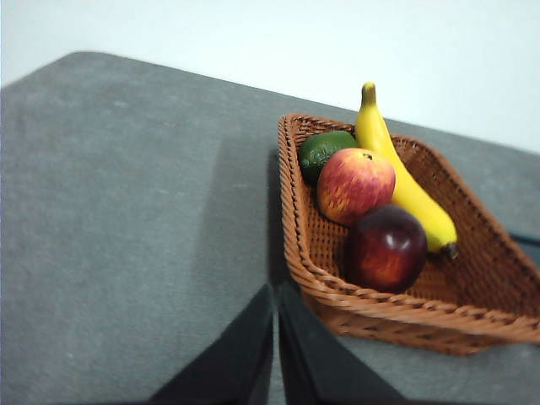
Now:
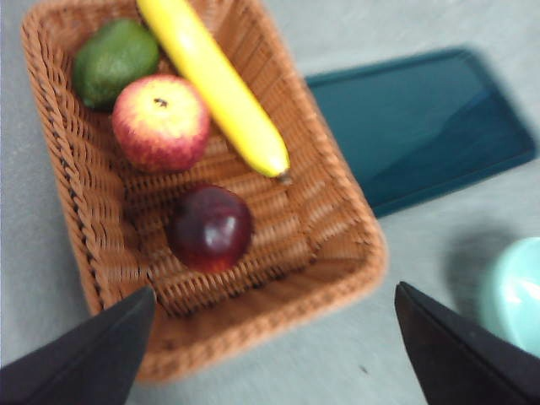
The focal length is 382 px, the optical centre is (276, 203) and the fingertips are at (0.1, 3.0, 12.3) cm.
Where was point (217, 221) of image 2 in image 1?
[396, 233]
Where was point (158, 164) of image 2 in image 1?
[348, 199]
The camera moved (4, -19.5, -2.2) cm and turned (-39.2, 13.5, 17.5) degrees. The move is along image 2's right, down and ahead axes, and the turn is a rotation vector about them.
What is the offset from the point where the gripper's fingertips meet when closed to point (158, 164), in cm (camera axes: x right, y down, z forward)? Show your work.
Match in image 1: (348, 199)
Lens distortion: small
With the camera's turn undone = (348, 199) rotated by (39.2, -13.5, -17.5) degrees = (207, -124)
Parallax in y = -124 − 164 = -288 px
Pixels from centre = -124 − 203 = -327 px
Depth = (focal length × move down − pixels from centre × move ahead) / parallax = (382 × (-19.5) − (-327) × (-2.2)) / (-288) = (-7449 − 719.4) / (-288) = -8168.4 / (-288) = 28.4 cm
Right of the camera = (x − centre x) × depth / focal length = (158 − 276) × 28.4 / 382 = -8.8 cm
Down from the camera = (y − centre y) × depth / focal length = (164 − 203) × 28.4 / 382 = -2.9 cm
From the fingertips = (right, down, depth) − fingertips = (-8.8, -2.9, 28.4) − (0.1, 3.0, 12.3) = (-8.9, -5.9, 16.1) cm
If I closed now, would that point be between the fingertips? no
